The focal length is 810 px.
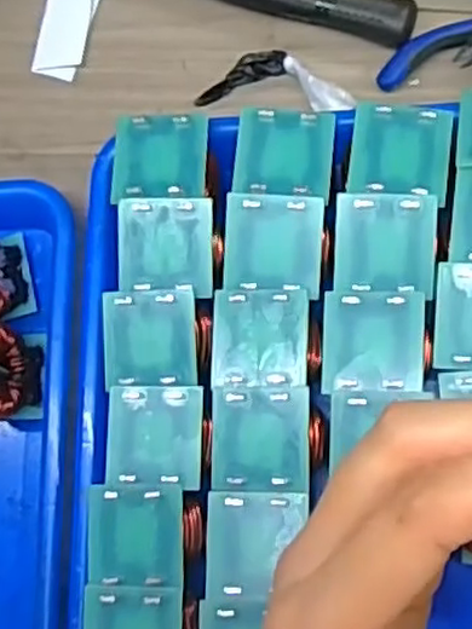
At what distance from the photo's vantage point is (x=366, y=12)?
420mm

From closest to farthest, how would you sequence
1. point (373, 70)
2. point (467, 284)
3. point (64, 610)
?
point (467, 284) → point (64, 610) → point (373, 70)

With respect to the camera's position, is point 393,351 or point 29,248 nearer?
point 393,351

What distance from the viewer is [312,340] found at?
1.192ft

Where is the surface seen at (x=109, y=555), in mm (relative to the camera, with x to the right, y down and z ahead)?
(-57, 111, 368)

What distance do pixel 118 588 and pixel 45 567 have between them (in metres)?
0.054

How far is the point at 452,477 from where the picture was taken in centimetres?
14.9

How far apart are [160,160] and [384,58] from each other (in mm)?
136

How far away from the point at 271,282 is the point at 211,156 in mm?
72

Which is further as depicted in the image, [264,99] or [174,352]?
[264,99]

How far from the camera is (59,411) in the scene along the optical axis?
0.407 m

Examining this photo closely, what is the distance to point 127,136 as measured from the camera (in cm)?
40.3

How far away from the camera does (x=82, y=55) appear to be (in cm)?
47.5

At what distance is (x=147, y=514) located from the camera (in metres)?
0.365

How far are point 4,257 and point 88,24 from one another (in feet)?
0.480

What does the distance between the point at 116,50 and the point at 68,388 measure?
200mm

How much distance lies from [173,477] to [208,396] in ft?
0.131

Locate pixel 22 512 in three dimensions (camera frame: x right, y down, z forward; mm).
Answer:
(-111, 104, 426)

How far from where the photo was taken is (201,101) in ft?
1.470

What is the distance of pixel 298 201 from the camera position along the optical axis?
1.210 feet

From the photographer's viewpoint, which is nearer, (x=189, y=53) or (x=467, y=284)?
(x=467, y=284)

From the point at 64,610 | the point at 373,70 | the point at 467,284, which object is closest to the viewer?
the point at 467,284

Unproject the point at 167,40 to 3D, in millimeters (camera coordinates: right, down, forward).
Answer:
(-38, -155, 469)
